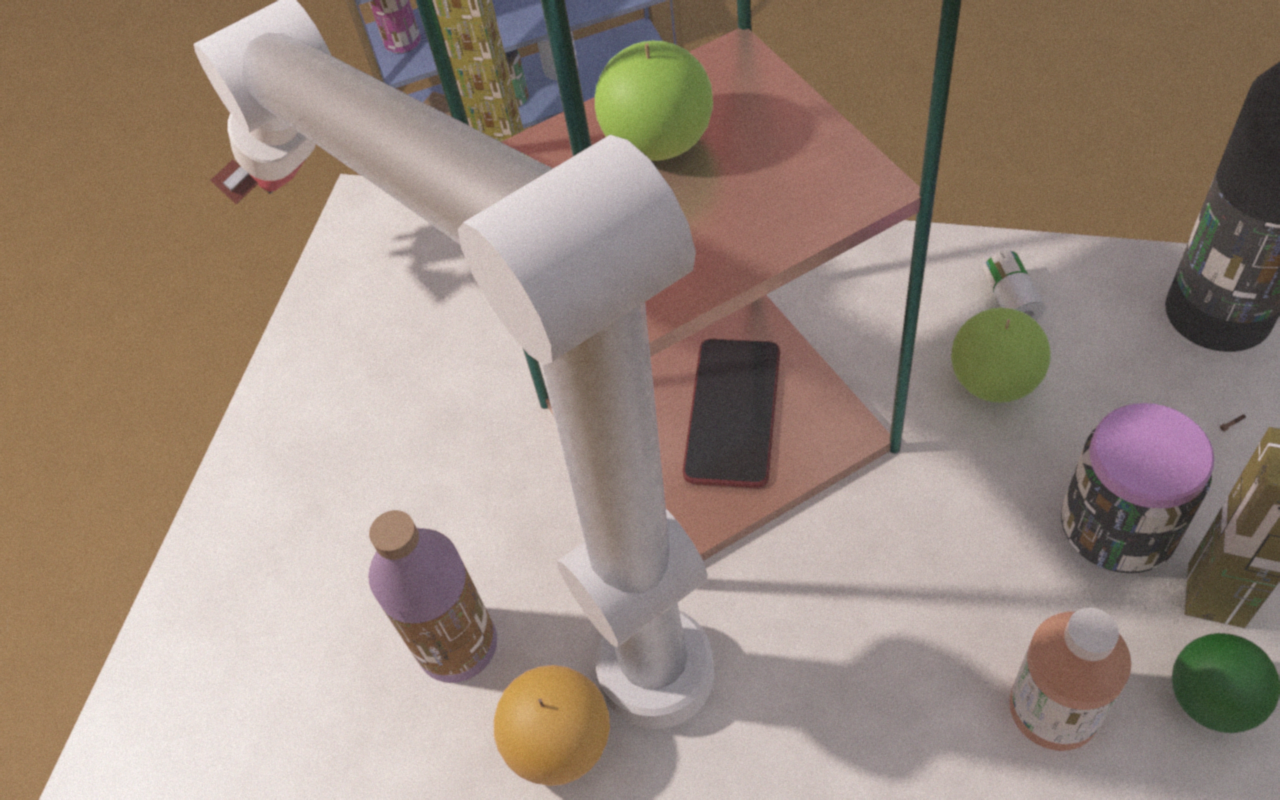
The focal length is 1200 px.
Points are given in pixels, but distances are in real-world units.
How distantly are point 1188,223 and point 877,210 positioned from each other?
1.41 metres

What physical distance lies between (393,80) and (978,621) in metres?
1.53

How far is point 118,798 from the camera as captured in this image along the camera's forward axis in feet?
2.91

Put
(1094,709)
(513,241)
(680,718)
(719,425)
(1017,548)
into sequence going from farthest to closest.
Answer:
(719,425) → (1017,548) → (680,718) → (1094,709) → (513,241)

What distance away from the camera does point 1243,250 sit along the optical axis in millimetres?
916

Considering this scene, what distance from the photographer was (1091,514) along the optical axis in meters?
0.87

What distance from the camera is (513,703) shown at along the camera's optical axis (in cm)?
82.3

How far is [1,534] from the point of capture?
6.018 ft

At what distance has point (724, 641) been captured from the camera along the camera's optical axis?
0.91 metres

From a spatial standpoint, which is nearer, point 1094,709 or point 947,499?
point 1094,709

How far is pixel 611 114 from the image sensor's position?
746mm

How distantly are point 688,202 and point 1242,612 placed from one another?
49.4 centimetres

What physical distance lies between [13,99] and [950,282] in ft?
6.99

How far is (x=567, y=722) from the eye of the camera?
81.1cm

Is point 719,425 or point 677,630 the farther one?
point 719,425

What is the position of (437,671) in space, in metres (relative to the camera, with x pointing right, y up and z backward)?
(-0.151, -0.203, -0.895)

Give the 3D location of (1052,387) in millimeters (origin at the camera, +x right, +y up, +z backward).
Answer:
(347, 11, -1007)
